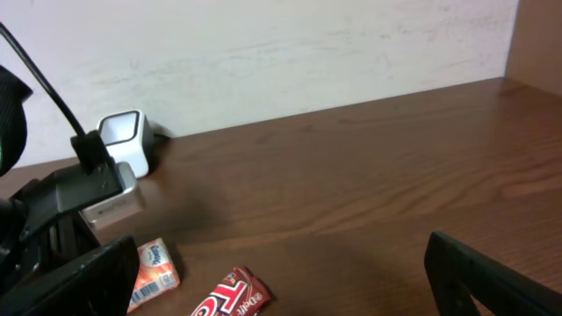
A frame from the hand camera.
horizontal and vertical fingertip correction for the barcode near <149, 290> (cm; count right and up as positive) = (-12.3, -15.5)
